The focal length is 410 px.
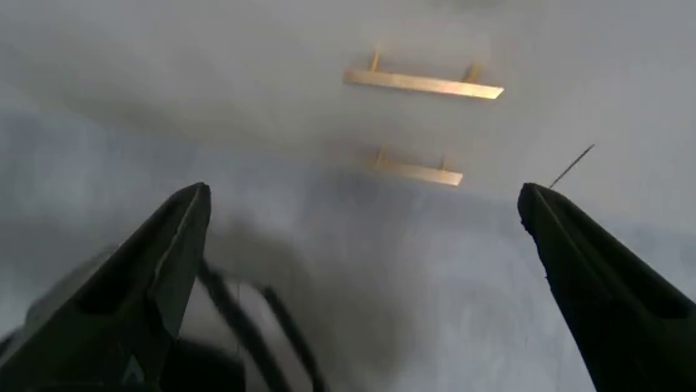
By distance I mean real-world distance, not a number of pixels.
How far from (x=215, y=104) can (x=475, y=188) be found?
1.480ft

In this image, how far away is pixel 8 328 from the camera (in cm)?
83.8

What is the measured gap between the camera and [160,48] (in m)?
0.502

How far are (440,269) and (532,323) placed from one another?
0.599 ft

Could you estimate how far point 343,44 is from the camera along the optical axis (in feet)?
1.405

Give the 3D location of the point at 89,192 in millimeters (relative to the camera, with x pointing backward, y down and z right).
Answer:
(-878, -8, -568)

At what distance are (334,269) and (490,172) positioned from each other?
0.336 meters

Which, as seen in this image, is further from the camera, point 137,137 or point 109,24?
point 137,137

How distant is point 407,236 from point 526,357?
294mm

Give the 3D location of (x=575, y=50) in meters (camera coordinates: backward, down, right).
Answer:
(-0.375, -0.131, 0.205)

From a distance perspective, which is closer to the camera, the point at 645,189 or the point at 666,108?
the point at 666,108

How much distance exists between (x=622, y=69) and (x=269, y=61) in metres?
0.362

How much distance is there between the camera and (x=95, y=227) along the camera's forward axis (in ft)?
2.803

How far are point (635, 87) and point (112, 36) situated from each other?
59.0cm

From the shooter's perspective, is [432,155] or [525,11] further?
[432,155]

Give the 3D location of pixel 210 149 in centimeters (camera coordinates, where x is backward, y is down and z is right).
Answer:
(-86.7, -9.8, -29.3)

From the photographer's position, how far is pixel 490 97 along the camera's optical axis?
421mm

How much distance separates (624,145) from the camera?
1.658ft

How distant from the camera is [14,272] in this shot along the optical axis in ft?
2.813

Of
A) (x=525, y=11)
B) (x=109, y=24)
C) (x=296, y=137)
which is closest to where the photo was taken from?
(x=525, y=11)

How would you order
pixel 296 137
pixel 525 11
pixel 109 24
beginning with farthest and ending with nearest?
pixel 296 137 → pixel 109 24 → pixel 525 11

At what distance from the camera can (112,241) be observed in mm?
848

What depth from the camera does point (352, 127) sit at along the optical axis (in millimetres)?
591
